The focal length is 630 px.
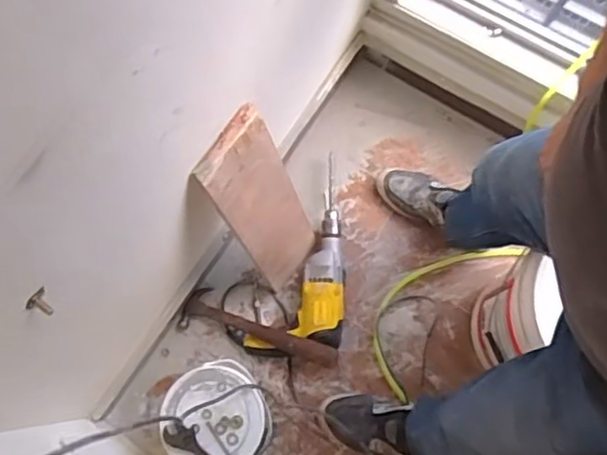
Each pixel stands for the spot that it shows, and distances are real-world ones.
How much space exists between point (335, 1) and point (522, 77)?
0.421m

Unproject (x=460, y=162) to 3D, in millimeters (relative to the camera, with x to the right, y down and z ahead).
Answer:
(336, -142, 1369)

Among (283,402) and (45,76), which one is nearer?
(45,76)

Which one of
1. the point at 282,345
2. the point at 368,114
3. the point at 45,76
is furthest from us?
the point at 368,114

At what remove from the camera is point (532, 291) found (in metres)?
0.936

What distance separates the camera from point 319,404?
123.2 cm

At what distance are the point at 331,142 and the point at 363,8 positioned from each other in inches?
11.13

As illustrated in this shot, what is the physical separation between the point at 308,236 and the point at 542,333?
1.618 ft

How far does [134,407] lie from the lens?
1.216 m

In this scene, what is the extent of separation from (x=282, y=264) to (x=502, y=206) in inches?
20.18

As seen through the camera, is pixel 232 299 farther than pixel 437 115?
No

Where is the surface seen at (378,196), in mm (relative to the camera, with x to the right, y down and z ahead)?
(159, -67, 1344)

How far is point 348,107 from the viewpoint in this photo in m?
1.367

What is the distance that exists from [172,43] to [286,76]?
461 mm

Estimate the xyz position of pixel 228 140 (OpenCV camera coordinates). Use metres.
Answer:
(-0.108, -0.127, 0.897)

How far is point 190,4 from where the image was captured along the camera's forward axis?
0.603m

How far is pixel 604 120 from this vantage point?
1.107ft

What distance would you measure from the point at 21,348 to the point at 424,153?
94.5cm

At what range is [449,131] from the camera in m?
1.396

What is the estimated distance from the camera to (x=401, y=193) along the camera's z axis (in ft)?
4.285

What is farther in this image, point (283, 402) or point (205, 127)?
point (283, 402)

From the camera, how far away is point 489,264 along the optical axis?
4.284ft

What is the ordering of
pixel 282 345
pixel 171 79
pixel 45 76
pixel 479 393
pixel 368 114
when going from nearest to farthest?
pixel 45 76
pixel 171 79
pixel 479 393
pixel 282 345
pixel 368 114
